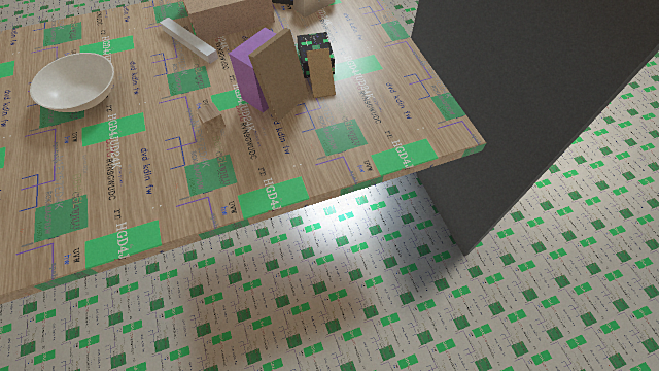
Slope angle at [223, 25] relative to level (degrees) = 90°
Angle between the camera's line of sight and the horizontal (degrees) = 59°
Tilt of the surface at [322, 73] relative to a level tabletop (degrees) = 35°
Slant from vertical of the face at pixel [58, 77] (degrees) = 41°
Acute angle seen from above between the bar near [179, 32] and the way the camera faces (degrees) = 49°
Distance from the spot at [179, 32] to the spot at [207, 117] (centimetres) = 30.0 cm
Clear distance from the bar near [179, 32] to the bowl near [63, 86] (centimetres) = 16.2 cm
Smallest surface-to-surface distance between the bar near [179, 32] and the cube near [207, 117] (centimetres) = 16.0 cm
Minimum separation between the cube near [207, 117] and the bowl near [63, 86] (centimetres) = 19.3 cm
